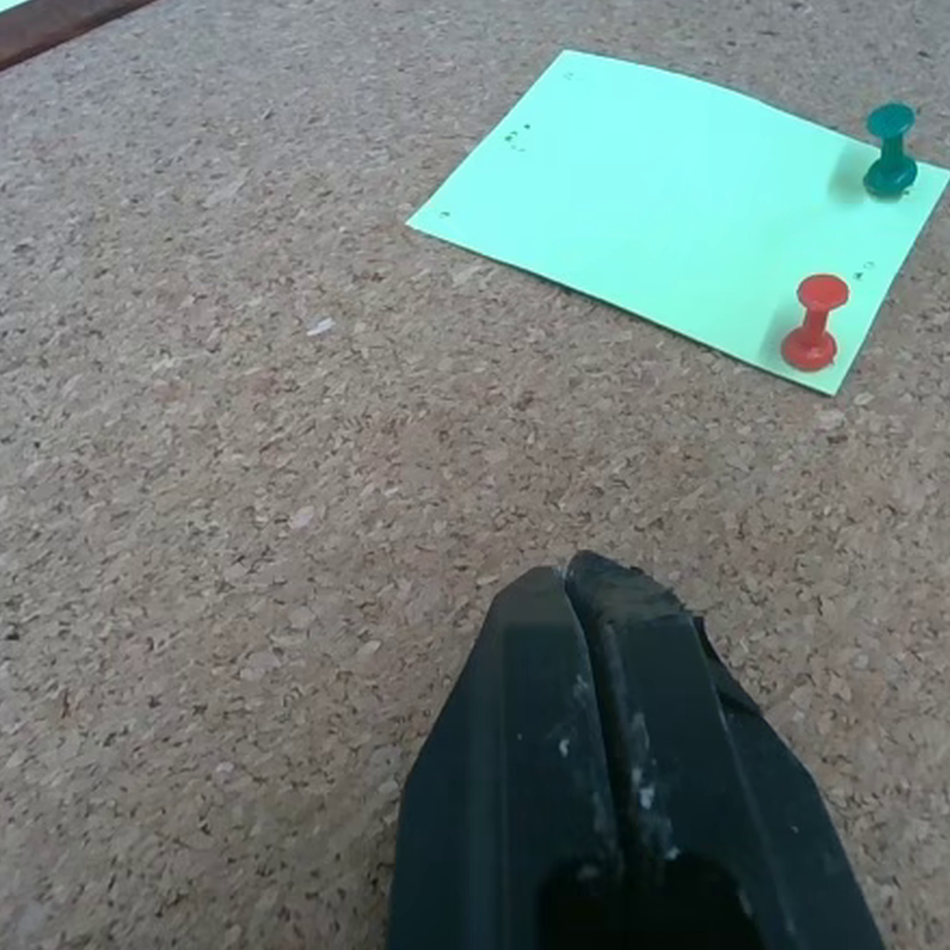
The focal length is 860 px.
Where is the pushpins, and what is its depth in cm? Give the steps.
Location: (888, 178)
Opposite edges: (890, 107), (890, 198)
Span in pixels = 198 - 107 = 91 px
Real span ≈ 1.6 cm
Distance = focal length * real span / span in pixels = 860 * 1.6 / 91 = 15.1 cm
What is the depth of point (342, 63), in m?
0.178
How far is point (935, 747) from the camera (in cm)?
9.5
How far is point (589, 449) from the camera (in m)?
0.120
